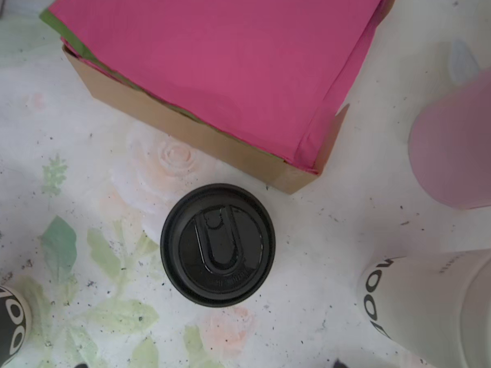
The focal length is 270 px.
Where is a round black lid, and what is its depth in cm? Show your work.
Location: (218, 245)
Edge pixels: (160, 245), (275, 245)
Apparent span = 275 − 160 = 115 px
Actual span ≈ 8.8 cm
Distance = focal length × actual span ÷ apparent span = 270 × 8.8 ÷ 115 = 20.7 cm
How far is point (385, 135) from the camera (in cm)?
26.8
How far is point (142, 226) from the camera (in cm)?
24.8
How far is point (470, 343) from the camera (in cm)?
13.5
